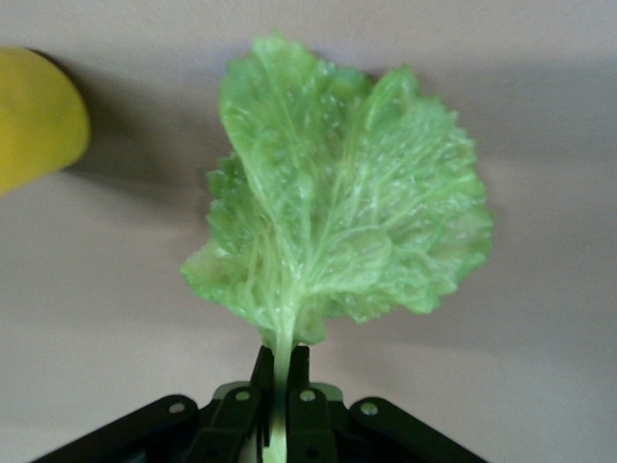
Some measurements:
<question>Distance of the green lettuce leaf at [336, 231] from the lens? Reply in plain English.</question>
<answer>The green lettuce leaf at [336, 231] sits about 14.1cm away.</answer>
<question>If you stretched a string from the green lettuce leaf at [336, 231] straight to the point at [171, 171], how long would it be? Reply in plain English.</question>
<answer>~8.0cm</answer>
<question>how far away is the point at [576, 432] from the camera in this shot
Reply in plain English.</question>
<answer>Roughly 21.6cm.</answer>
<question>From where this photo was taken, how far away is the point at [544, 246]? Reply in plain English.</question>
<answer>Around 16.2cm.</answer>
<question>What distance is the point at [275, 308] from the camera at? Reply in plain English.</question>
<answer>Approximately 14.4cm.</answer>
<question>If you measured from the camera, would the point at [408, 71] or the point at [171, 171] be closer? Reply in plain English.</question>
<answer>the point at [408, 71]</answer>
